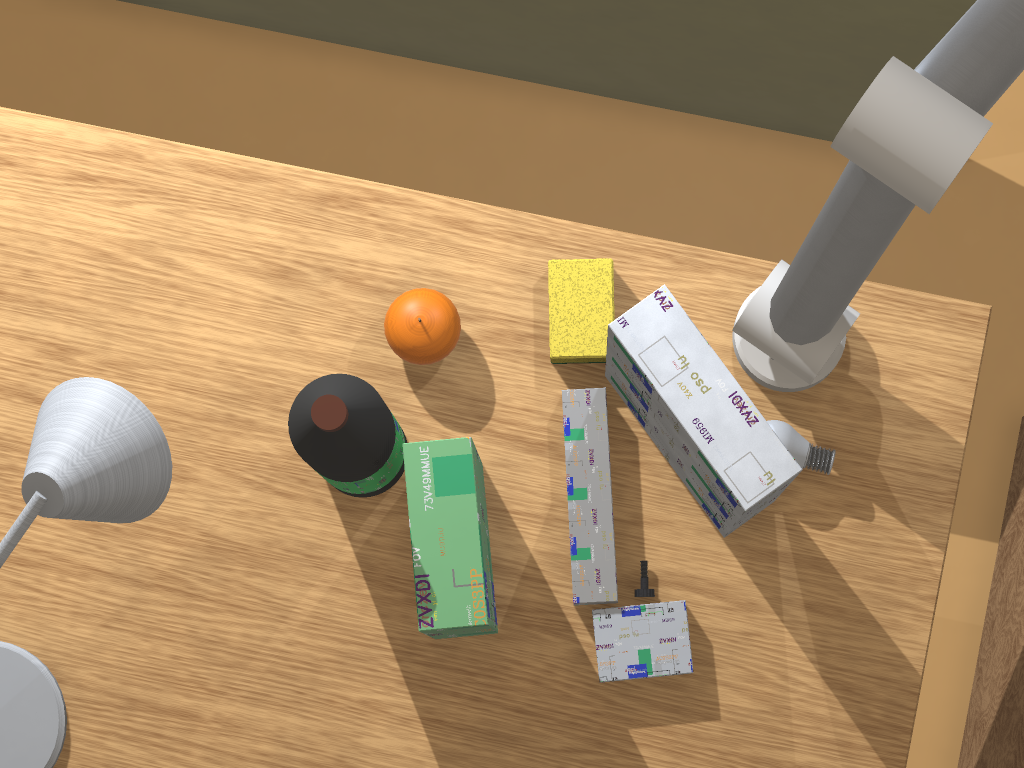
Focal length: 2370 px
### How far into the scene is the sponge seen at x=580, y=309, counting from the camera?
around 227cm

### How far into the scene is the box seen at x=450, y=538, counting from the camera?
around 205cm

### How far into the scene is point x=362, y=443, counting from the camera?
around 203cm

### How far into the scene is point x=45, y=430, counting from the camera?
around 192cm

